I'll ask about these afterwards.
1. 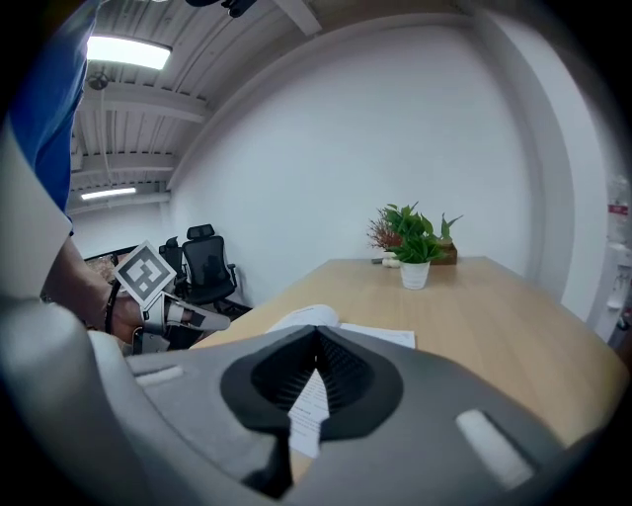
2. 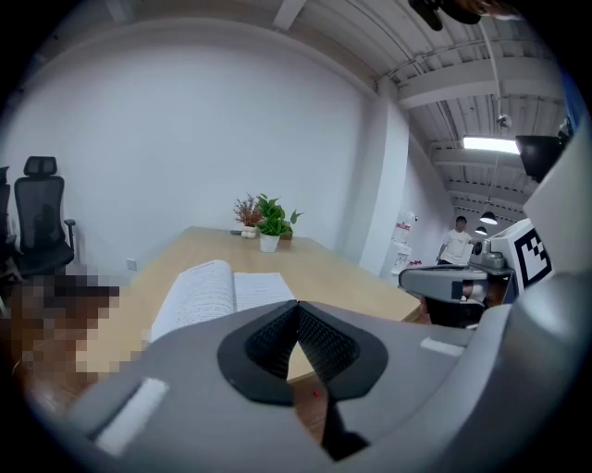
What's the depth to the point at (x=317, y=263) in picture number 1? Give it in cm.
116.2 cm
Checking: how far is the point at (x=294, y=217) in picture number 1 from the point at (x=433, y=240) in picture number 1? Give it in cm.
98.3 cm
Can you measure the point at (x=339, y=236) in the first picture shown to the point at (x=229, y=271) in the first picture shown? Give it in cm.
159.8 cm
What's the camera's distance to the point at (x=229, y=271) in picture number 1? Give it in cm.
183.2 cm
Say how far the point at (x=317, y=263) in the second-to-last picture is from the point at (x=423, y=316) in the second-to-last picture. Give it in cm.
89.8 cm
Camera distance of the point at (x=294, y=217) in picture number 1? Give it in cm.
117.3 cm
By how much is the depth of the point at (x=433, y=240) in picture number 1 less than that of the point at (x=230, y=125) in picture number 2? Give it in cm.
30.0 cm
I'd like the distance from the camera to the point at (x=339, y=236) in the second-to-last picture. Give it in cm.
102.6 cm
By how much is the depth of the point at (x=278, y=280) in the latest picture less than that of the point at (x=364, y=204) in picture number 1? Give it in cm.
51.2 cm
